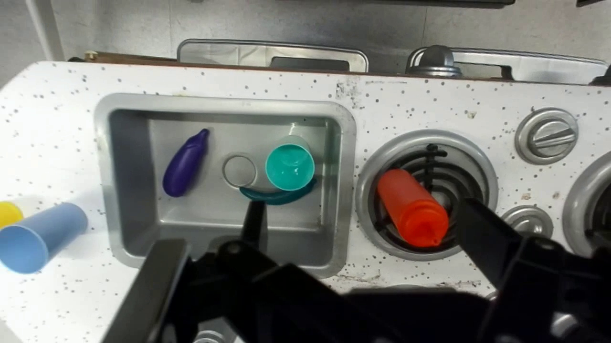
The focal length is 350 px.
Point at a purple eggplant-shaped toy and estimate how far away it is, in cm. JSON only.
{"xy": [186, 162], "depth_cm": 40.4}
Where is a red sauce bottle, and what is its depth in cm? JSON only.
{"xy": [410, 204], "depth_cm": 25.5}
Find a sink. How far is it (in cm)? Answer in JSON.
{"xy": [347, 190], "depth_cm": 34.7}
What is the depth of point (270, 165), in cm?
35.2
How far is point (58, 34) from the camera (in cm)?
87.5
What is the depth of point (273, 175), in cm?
35.3
